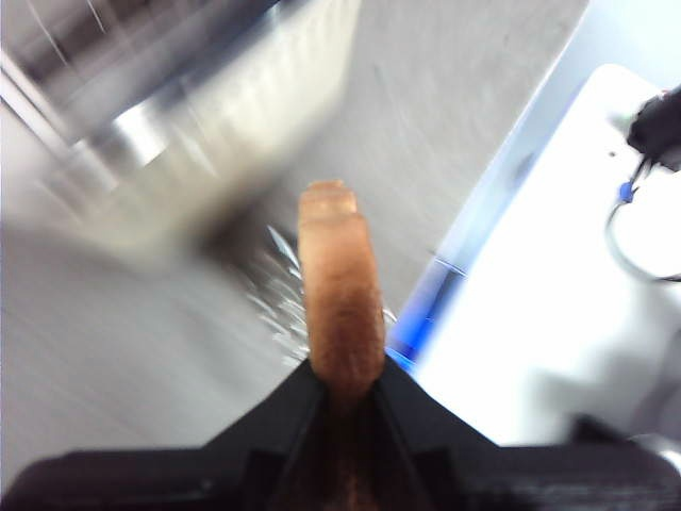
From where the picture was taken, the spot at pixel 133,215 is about 26 centimetres away.
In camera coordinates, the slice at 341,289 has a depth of 10 centimetres.
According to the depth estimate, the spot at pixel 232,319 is 39 centimetres from the camera.
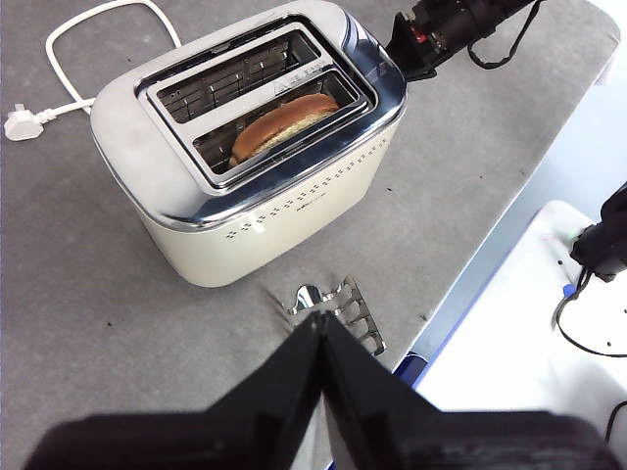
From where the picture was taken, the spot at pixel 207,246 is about 35 centimetres away.
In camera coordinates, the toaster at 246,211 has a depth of 33 centimetres.
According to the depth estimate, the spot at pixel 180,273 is 44 centimetres from the camera.
